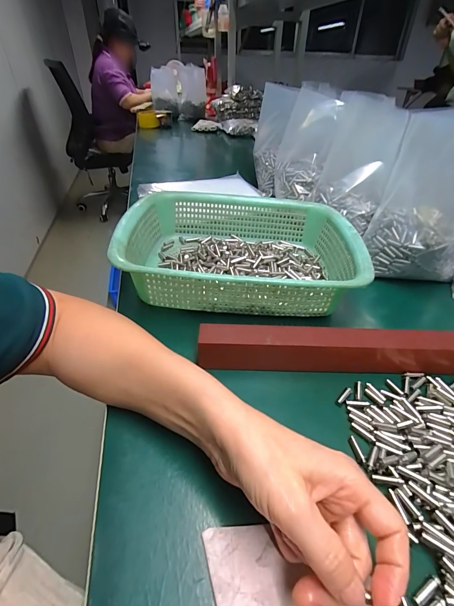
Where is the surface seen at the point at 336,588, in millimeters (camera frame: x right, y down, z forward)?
(52, 134, 155)

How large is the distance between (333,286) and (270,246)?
0.530ft

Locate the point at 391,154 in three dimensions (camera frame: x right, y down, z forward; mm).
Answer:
(251, -230, 442)

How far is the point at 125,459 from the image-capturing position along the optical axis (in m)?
0.244

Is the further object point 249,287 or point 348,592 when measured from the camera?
point 249,287

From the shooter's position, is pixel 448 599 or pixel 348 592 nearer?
pixel 348 592

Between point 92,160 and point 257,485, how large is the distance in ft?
7.744

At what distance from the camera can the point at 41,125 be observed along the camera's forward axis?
1.967 m

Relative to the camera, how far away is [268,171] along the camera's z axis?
0.690 metres

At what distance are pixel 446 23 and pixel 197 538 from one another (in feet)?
5.189

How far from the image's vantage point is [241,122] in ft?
4.012

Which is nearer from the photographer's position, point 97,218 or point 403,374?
point 403,374

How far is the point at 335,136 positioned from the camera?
0.516 meters

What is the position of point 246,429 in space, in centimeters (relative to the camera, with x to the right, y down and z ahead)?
(1.2, 7.4, 19.0)

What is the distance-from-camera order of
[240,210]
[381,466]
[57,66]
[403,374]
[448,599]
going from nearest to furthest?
[448,599], [381,466], [403,374], [240,210], [57,66]

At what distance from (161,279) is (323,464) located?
226 millimetres

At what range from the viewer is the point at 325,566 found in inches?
6.07

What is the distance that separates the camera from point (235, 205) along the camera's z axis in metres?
0.474

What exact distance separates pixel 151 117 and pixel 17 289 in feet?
4.155

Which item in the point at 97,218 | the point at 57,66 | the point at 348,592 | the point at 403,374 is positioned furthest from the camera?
the point at 97,218

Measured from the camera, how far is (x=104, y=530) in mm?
212

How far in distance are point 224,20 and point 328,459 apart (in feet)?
5.280

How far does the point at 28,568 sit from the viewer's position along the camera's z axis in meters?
0.333
